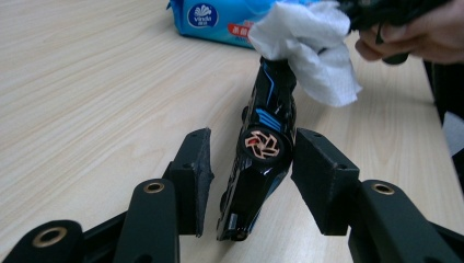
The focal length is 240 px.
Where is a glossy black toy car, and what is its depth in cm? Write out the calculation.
Pixel: (263, 159)
Edges: (236, 146), (291, 160)
Apparent size = √((291 − 236)² + (160 − 146)²) = 57 px
Actual size ≈ 2.3 cm
Depth = focal length × actual size / apparent size = 240 × 2.3 / 57 = 9.7 cm
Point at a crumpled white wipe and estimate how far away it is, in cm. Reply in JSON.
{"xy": [312, 46], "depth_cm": 15.4}
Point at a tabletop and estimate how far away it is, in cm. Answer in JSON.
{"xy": [99, 99], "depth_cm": 20.3}
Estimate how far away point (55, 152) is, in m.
0.161
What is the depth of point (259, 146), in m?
0.093
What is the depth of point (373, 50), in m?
0.226
